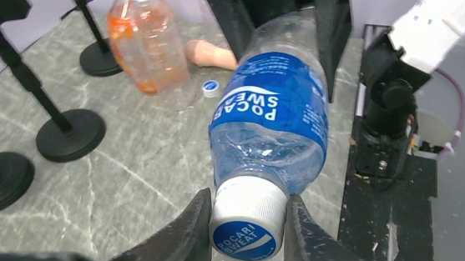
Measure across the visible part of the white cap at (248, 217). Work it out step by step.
Physical span ≈ 3.5 cm
Opposite edges: (240, 259), (257, 176)
Apparent span = √((257 - 240)² + (259 - 176)²) = 85 px
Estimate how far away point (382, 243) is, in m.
0.412
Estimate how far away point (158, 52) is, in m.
0.491
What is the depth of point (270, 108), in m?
0.152
